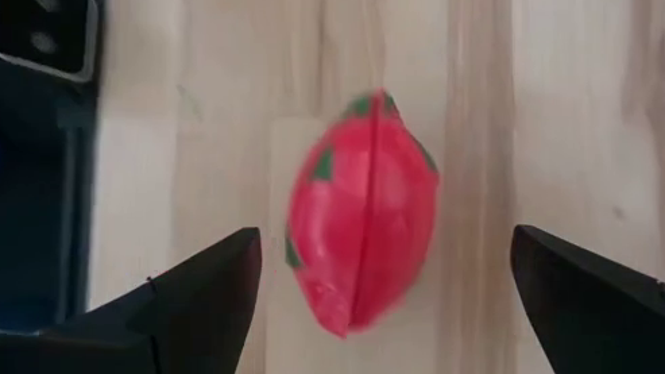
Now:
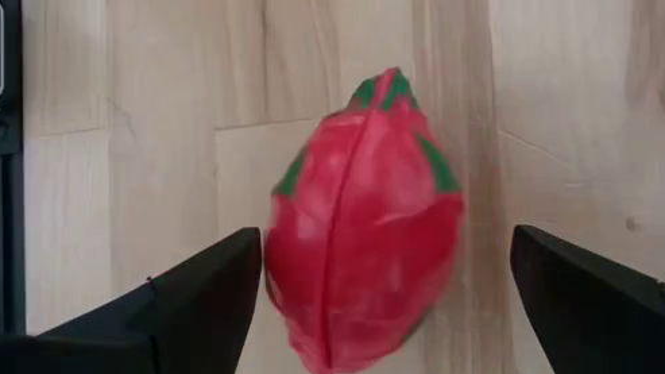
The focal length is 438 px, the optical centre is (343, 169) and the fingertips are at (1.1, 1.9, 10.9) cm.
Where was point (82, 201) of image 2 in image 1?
[149, 174]
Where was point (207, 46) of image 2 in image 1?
[270, 48]
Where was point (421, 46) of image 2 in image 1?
[454, 59]
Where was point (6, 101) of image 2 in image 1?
[86, 81]
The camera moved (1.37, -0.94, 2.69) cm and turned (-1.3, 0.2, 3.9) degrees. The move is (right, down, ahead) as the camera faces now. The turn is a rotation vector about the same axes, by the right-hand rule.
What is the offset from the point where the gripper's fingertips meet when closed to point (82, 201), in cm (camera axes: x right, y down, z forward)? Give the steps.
Match in image 1: (149, 174)
Lens distortion: small
Without the rotation = (149, 174) rotated by (1.3, -0.2, -3.9) degrees = (148, 177)
Parallax in x = 148 - 82 = 66 px
Pixels from centre = 148 - 343 = -195 px
Depth = (focal length * move right - pixels from centre * move ahead) / parallax = (438 * 1.37 - (-195) * 2.69) / 66 = (600.06 - (-524.55)) / 66 = 1124.61 / 66 = 17.0 cm
Right of the camera = (x - centre x) * depth / focal length = (82 - 343) * 17.0 / 438 = -10.1 cm
Down from the camera = (y - centre y) * depth / focal length = (201 - 169) * 17.0 / 438 = 1.2 cm
From the fingertips = (right, down, depth) - fingertips = (-10.1, 1.2, 17.0) - (1.1, 1.9, 10.9) = (-11.2, -0.7, 6.1) cm
Would the fingertips close on that exact spot? no
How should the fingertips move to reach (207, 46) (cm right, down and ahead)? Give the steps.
Match in image 1: (270, 48)
Lens distortion: small
Without the rotation = (270, 48) rotated by (1.3, -0.2, -3.9) degrees = (259, 43)
Parallax in x = 259 - 207 = 52 px
Pixels from centre = 259 - 343 = -84 px
Depth = (focal length * move right - pixels from centre * move ahead) / parallax = (438 * 1.37 - (-84) * 2.69) / 52 = (600.06 - (-225.96)) / 52 = 826.02 / 52 = 15.9 cm
Right of the camera = (x - centre x) * depth / focal length = (207 - 343) * 15.9 / 438 = -4.9 cm
Down from the camera = (y - centre y) * depth / focal length = (46 - 169) * 15.9 / 438 = -4.5 cm
From the fingertips = (right, down, depth) - fingertips = (-4.9, -4.5, 15.9) - (1.1, 1.9, 10.9) = (-6.0, -6.4, 5.0) cm
Would the fingertips close on that exact spot? no
